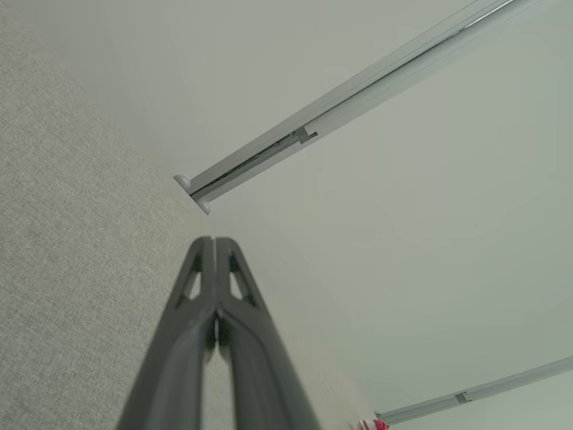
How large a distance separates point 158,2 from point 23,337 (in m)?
0.580

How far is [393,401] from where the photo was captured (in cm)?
128.5

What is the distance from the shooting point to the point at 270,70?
0.670 meters

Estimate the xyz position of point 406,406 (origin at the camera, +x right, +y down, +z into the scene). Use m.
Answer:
(0.389, 0.631, 1.309)

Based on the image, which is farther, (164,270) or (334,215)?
(334,215)

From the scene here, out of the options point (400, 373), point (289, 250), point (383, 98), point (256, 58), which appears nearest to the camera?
point (256, 58)

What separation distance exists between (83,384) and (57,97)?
229 millimetres

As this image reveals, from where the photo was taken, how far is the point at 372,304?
3.349 feet

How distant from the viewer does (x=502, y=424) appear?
1.371m

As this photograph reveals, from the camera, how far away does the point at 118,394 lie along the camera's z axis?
19.6 cm

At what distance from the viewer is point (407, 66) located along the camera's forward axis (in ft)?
2.310

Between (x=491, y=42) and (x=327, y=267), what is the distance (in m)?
0.537

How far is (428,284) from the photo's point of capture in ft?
3.275

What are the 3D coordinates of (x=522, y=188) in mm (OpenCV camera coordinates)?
(480, -54, 862)

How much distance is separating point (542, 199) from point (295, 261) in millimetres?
531

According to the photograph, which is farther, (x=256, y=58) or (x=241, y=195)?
(x=241, y=195)

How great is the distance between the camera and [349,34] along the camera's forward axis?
2.154 feet

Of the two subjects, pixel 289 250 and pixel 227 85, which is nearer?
pixel 227 85

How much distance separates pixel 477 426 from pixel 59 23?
1.643 meters

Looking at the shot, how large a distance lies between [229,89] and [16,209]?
1.745 feet

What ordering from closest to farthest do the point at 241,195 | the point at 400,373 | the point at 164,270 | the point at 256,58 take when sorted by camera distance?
the point at 164,270, the point at 256,58, the point at 241,195, the point at 400,373

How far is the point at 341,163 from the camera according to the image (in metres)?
0.787

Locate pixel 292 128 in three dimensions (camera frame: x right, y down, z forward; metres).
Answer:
(0.011, -0.161, 0.734)
